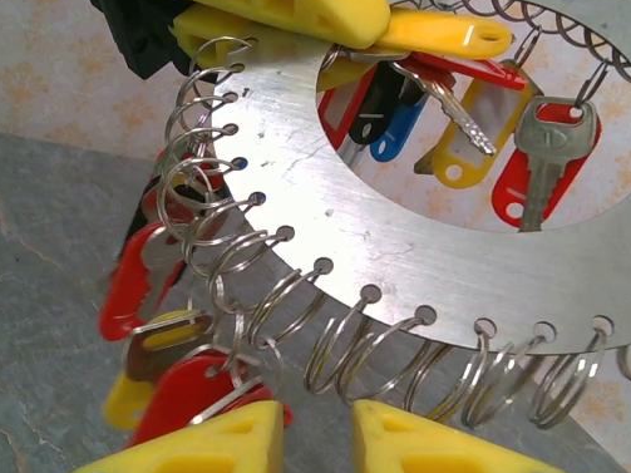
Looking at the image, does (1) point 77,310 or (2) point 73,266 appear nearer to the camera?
(1) point 77,310

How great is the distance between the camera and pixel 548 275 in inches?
3.95

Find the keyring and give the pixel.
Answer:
(414,256)

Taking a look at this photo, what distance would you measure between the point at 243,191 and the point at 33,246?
38.3 cm

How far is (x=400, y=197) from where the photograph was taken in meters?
0.860

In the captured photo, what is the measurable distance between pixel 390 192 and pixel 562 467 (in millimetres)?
506

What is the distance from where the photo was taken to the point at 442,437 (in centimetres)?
7.4

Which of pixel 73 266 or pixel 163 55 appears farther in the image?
pixel 73 266

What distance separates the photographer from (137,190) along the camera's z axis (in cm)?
58.3

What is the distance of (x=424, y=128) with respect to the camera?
0.834 m

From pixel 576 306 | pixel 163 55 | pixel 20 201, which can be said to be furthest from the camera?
pixel 20 201

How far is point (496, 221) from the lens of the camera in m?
0.722

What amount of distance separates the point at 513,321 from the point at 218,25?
11.7cm

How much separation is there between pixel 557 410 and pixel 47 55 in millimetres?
678

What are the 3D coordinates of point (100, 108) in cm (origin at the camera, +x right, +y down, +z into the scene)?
(-29.4, -17.5, 67.1)

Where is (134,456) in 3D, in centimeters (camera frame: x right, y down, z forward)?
(-2.6, 3.1, 6.9)

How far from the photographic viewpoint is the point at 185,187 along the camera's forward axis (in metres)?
0.130

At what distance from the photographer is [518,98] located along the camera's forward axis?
0.520 ft
